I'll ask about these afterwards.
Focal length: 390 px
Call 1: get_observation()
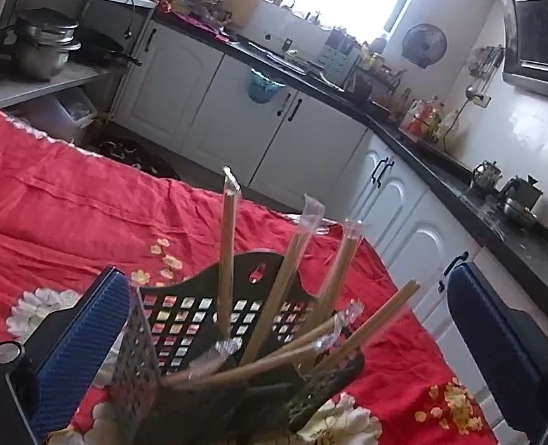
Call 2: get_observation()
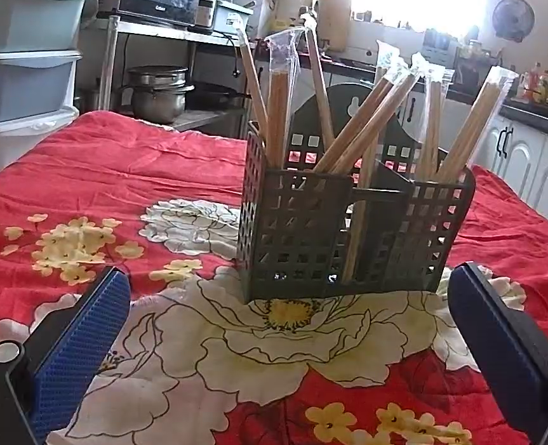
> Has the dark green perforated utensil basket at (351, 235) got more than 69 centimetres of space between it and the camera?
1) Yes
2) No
2) No
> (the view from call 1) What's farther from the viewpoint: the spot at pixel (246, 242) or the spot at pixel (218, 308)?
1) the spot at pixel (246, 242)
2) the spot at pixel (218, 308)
1) the spot at pixel (246, 242)
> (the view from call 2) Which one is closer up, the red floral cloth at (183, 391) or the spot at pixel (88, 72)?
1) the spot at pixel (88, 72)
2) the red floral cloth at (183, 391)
2) the red floral cloth at (183, 391)
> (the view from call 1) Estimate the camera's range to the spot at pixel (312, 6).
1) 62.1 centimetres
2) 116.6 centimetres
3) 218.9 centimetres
3) 218.9 centimetres
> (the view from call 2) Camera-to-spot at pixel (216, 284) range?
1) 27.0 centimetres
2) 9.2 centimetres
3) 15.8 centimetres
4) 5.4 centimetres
1) 27.0 centimetres
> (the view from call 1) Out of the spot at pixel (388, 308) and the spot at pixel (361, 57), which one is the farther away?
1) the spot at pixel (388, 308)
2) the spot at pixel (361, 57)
2) the spot at pixel (361, 57)
